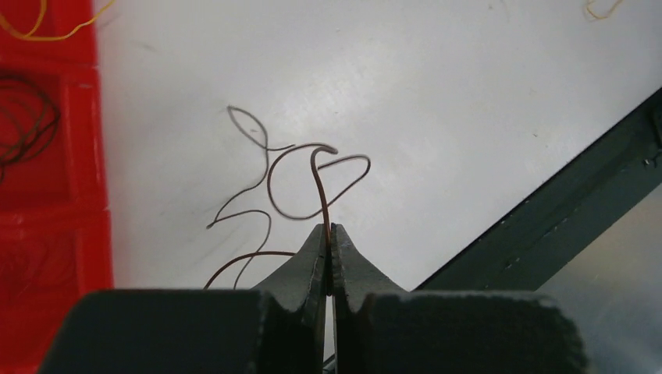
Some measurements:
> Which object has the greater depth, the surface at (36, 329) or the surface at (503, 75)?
surface at (503, 75)
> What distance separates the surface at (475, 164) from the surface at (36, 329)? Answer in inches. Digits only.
18.9
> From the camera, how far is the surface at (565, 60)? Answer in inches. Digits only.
16.3
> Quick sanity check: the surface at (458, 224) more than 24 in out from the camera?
no
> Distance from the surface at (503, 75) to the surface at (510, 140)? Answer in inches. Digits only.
3.2
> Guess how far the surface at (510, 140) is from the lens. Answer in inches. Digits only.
16.5
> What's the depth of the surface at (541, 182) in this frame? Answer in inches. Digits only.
17.4
